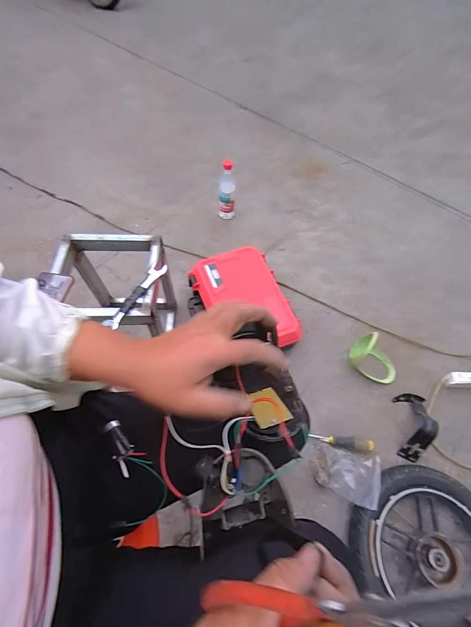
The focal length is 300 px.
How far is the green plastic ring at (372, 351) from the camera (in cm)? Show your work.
Opposite edges: (364, 335), (387, 385)
Actual size ≈ 16.2 cm
Size in pixels = √((387 − 364)² + (385 − 335)²) = 55 px
Distance = focal length × actual size ÷ size in pixels = 300 × 16.2 ÷ 55 = 88.4 cm
